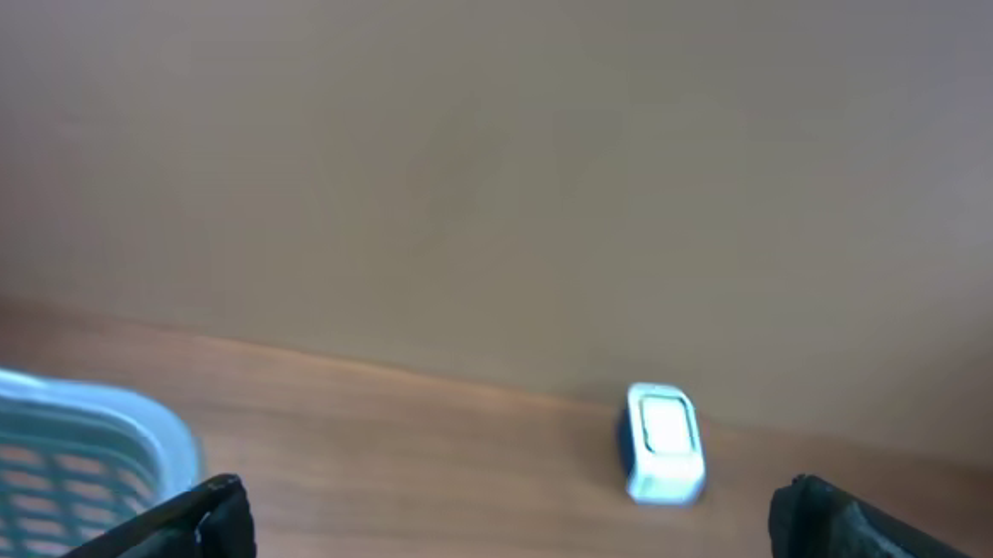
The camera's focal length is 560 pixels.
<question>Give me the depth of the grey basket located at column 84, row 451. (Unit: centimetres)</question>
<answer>30.3 cm</answer>
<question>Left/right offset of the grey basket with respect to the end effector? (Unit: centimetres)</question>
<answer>Left: 24.0 cm</answer>
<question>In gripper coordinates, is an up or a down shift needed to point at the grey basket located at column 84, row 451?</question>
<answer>Down</answer>
